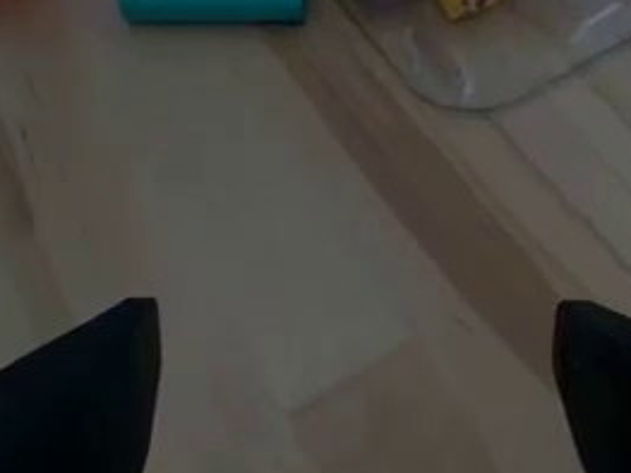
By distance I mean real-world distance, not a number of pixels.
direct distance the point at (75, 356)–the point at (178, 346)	17 centimetres.
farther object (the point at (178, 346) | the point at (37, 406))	The point at (178, 346).
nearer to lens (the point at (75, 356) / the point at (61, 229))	The point at (75, 356).
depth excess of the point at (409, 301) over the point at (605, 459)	16 centimetres.
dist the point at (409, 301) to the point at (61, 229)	13 centimetres.
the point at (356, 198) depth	27 centimetres.
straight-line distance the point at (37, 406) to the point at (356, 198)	21 centimetres.
